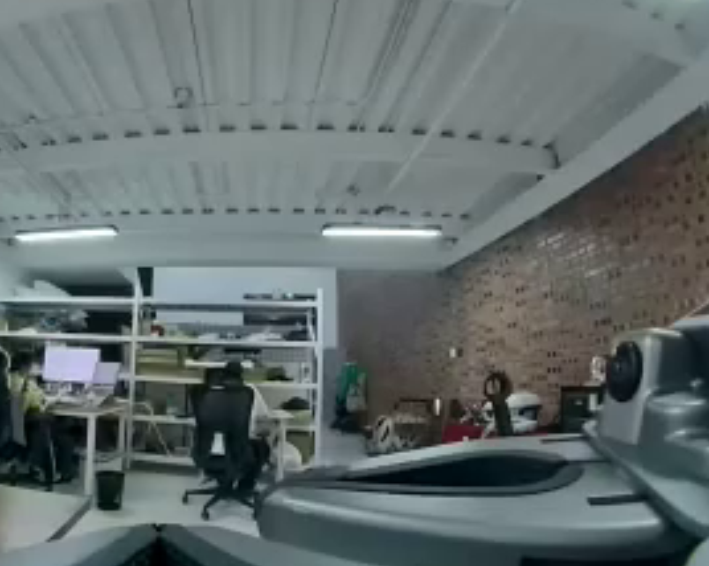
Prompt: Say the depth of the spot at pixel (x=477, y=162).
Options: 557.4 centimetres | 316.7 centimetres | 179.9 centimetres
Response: 316.7 centimetres

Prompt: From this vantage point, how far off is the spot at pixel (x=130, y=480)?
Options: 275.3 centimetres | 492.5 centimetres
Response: 275.3 centimetres

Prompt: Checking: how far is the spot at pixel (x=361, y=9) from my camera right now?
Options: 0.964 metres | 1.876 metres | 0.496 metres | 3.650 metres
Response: 1.876 metres

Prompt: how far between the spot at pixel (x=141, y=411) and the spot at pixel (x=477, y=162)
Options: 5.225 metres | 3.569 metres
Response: 3.569 metres

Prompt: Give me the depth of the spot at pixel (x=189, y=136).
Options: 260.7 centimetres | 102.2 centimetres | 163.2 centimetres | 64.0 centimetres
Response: 260.7 centimetres

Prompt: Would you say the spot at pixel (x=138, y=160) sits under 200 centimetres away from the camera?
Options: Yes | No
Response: No

